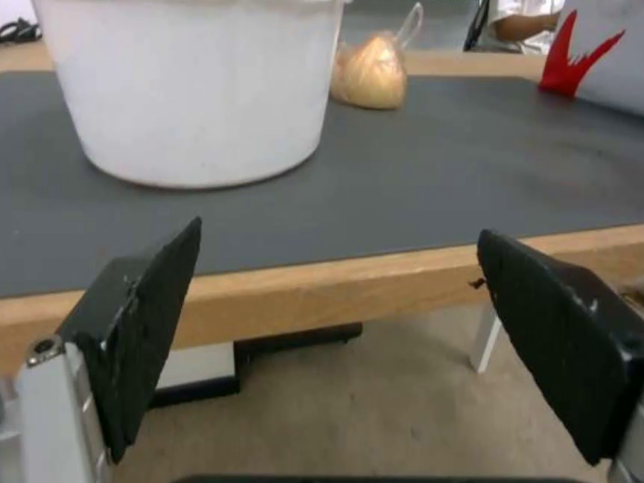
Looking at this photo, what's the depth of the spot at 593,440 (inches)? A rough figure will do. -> 3in
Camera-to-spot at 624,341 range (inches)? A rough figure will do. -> 3in
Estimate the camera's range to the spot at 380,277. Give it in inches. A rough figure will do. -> 8in
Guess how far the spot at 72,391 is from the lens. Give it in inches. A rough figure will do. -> 3in
